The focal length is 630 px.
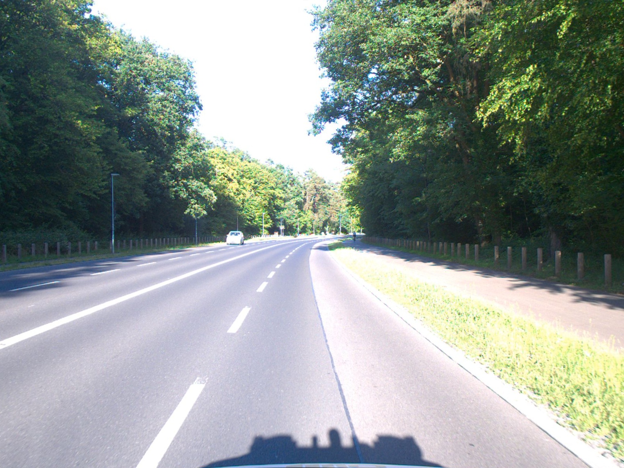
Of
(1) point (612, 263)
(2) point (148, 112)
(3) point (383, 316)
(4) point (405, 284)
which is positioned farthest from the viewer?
(2) point (148, 112)

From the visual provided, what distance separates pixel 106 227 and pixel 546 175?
3578 centimetres

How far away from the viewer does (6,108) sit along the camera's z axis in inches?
1270

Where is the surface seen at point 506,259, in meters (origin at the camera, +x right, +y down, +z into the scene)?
(8.38, 1.05, 27.34)

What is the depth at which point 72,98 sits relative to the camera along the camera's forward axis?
3933 centimetres

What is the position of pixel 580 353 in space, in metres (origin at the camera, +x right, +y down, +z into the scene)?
(3.07, 1.30, 7.26)

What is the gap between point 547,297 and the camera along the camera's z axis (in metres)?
14.3

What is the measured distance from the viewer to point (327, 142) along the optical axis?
38.6 metres

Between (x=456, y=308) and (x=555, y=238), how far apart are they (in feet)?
44.0

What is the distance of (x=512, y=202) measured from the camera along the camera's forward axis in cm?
3648

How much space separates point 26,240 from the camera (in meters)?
34.5

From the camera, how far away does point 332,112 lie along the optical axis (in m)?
35.9

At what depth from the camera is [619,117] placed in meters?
18.2

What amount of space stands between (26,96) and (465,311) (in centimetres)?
3055

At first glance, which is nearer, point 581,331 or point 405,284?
point 581,331

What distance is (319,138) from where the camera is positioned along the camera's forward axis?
121 ft

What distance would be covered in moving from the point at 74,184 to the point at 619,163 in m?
31.9

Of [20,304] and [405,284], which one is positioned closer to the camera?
[20,304]

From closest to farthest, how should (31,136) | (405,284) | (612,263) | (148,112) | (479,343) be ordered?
1. (479,343)
2. (405,284)
3. (612,263)
4. (31,136)
5. (148,112)

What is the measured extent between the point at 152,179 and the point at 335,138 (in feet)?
91.3

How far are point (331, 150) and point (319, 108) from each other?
3.23 meters

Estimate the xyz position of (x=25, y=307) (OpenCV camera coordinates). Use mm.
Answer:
(-5523, 1346, 12074)

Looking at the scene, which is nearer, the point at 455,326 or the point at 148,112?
the point at 455,326
